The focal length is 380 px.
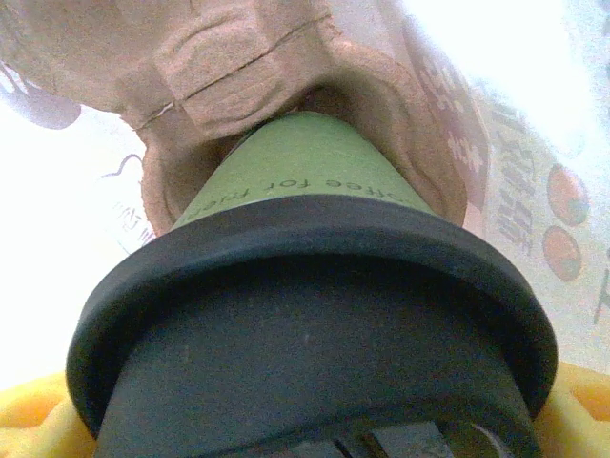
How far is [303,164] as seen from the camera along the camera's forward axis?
0.085 meters

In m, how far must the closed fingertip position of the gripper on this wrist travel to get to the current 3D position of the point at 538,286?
0.171

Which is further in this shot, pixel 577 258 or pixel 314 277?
pixel 577 258

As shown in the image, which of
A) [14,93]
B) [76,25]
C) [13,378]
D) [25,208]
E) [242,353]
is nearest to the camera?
[242,353]

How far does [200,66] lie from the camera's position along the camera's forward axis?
0.137 m

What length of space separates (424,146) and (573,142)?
0.080 metres

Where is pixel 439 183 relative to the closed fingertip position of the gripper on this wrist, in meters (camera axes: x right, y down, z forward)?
(0.054, -0.055, 0.063)

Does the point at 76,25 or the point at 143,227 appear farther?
the point at 143,227

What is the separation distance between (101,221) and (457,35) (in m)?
0.186

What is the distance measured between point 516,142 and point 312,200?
153 mm

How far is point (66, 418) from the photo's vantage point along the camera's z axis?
0.203 feet

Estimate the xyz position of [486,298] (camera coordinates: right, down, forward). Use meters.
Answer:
(0.032, 0.011, 0.066)

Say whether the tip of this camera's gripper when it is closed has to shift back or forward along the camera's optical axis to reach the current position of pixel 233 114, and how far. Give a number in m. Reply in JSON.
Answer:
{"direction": "forward", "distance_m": 0.050}

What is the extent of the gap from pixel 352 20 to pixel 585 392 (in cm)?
14.7

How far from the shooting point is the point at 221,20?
0.133m

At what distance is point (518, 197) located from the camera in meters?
0.187

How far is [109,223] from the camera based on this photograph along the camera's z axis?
0.188 m

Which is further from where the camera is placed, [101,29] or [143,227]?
[143,227]

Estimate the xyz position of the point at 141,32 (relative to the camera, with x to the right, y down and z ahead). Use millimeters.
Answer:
(-61, -75, 140)

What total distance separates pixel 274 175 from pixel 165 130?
8.6cm

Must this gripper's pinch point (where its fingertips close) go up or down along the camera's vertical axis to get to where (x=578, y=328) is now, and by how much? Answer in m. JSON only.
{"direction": "down", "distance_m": 0.022}

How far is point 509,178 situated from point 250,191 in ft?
0.505

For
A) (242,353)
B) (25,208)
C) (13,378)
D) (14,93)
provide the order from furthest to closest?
1. (13,378)
2. (25,208)
3. (14,93)
4. (242,353)

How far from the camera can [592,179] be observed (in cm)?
17.9

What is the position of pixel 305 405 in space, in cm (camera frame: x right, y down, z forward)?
(0.0, 2.1, 4.6)

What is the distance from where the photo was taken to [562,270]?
0.663 feet

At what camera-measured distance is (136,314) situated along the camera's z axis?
6.3 cm
